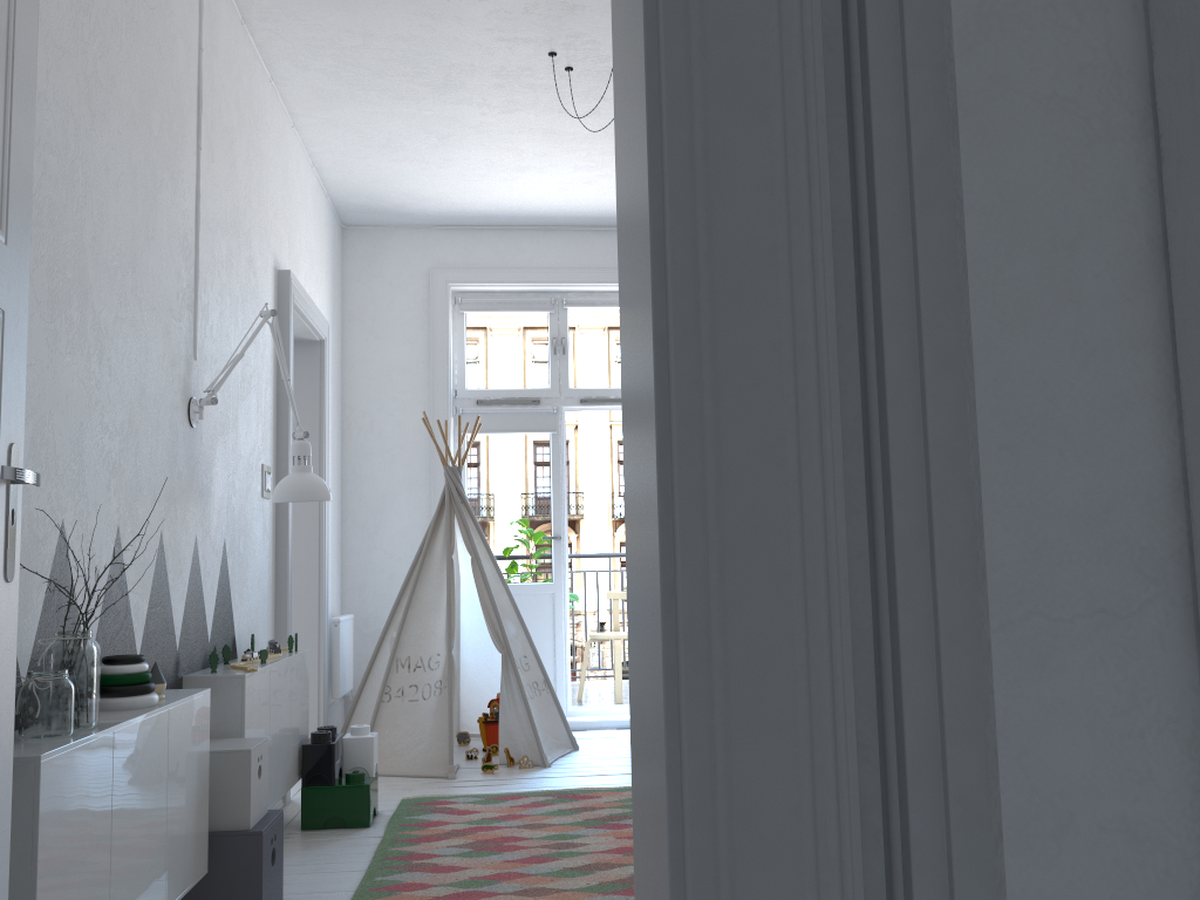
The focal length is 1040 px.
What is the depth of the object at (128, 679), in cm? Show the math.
Endpoints: (100, 683), (166, 683)
Physical size ~ 15.0 cm
Apparent size = 166 - 100 = 66 px
Distance from the camera = focal length * physical size / apparent size = 1040 * 15.0 / 66 = 236.4 cm
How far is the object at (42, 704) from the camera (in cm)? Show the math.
Endpoints: (44, 672), (44, 738)
Physical size ~ 11.9 cm
Apparent size = 738 - 672 = 66 px
Distance from the camera = focal length * physical size / apparent size = 1040 * 11.9 / 66 = 187.5 cm
